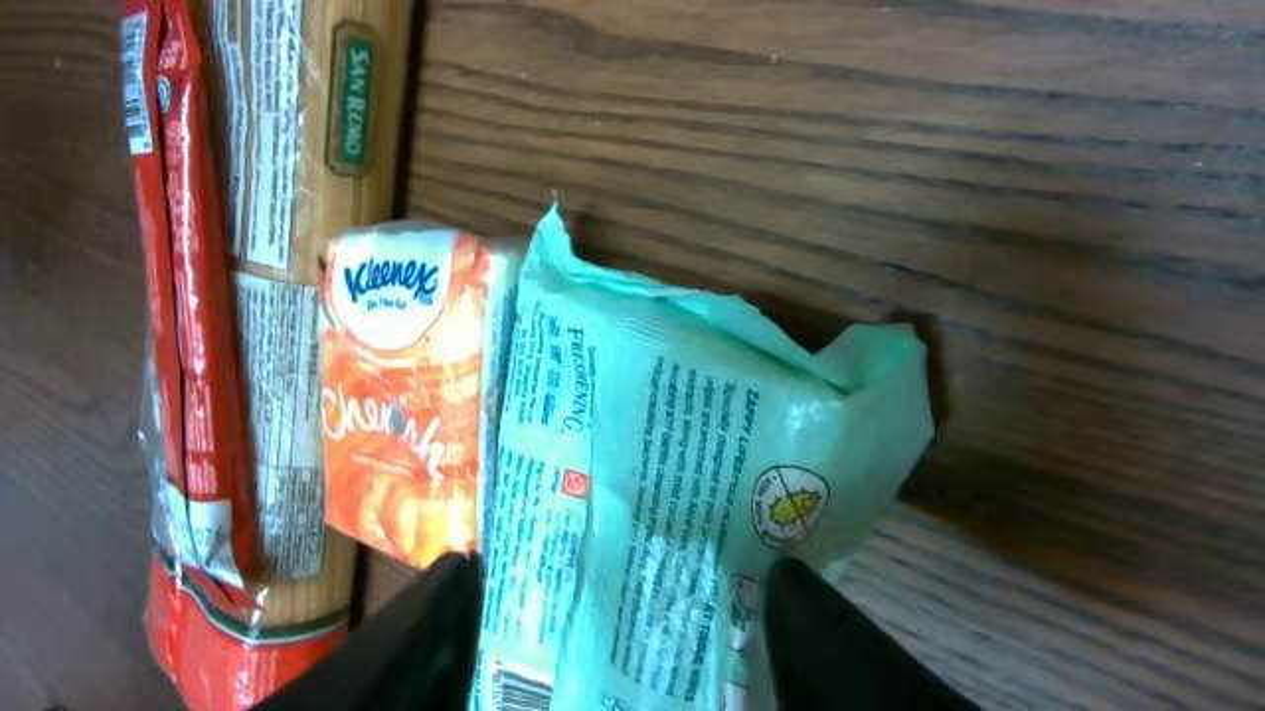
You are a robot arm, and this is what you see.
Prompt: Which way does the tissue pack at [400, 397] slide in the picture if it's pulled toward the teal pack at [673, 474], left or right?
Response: right

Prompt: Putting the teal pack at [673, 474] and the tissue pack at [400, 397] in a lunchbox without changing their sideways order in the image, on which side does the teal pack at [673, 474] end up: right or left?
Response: right

